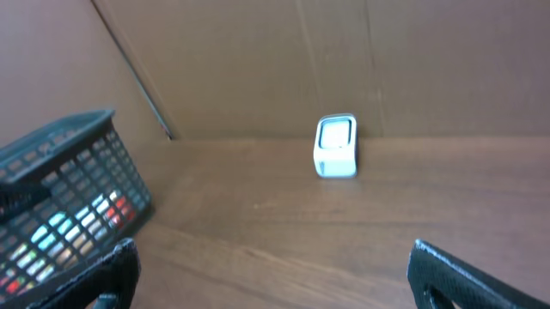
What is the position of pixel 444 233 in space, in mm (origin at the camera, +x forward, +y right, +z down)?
(434, 271, 127)

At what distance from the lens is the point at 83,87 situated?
95.5 centimetres

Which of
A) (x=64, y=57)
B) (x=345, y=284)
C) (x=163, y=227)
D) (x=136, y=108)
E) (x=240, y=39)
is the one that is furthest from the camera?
(x=136, y=108)

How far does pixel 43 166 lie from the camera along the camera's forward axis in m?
0.491

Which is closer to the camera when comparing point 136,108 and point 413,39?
point 413,39

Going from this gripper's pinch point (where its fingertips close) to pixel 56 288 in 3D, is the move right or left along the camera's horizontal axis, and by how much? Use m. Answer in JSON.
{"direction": "left", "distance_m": 0.048}

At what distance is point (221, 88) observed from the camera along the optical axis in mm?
860

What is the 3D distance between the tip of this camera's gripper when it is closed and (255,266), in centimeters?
43.7

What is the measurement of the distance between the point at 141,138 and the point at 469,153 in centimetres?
110.5

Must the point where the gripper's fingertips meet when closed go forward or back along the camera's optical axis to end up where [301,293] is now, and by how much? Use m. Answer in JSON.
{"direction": "forward", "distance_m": 0.334}

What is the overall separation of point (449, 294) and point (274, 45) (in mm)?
687

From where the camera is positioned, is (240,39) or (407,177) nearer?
(407,177)

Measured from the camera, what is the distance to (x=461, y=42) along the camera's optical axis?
507mm

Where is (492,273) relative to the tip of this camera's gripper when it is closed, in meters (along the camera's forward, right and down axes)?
(0.274, 0.295, 0.126)

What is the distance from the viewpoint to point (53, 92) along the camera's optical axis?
0.893 m

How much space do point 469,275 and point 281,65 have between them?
69.2cm

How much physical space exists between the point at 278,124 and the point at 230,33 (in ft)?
0.933

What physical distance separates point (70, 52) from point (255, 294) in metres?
0.970

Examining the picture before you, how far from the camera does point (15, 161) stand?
0.661 meters

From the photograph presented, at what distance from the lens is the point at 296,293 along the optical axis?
431 millimetres

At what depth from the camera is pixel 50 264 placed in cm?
51.5

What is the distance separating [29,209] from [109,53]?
2.350 ft

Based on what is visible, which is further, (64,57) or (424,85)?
(64,57)

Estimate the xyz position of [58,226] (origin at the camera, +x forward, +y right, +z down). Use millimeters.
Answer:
(523, -405, 138)

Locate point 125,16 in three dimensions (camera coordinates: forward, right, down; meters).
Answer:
(0.871, -0.462, -0.431)

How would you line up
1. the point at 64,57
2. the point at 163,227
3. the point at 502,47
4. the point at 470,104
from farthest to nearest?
the point at 64,57 > the point at 163,227 > the point at 470,104 > the point at 502,47

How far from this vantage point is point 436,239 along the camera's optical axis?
43.2 centimetres
